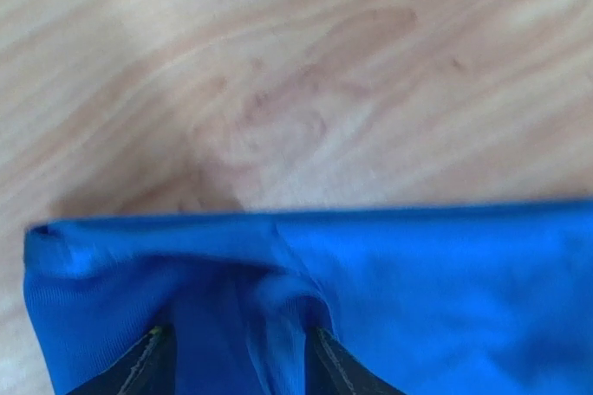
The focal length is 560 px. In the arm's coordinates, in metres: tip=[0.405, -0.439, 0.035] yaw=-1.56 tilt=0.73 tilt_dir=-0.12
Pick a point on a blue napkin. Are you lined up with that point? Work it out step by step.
Blue napkin: pixel (460, 294)
Where the gripper would land if lowered straight down: (234, 328)
Offset right in the picture ≈ 0.068 m
Offset up in the picture ≈ 0.009 m
Picture right, in the arm's axes = (cos(yaw), sin(yaw)) = (cos(-1.56), sin(-1.56)) = (0.011, -1.000)
Picture up, in the arm's axes = (-sin(yaw), cos(yaw)) = (1.000, 0.011)
Move = offset right · picture right + offset up · picture up = 0.068 · (0.011, -1.000) + 0.009 · (1.000, 0.011) = (0.010, -0.068) m
New position = tip + move = (0.405, -0.439) + (0.010, -0.068) = (0.415, -0.507) m
Length of the move = √(0.010² + (-0.068)²) = 0.069 m
Lined up (within 0.02 m)? 0.069 ≥ 0.02, so no
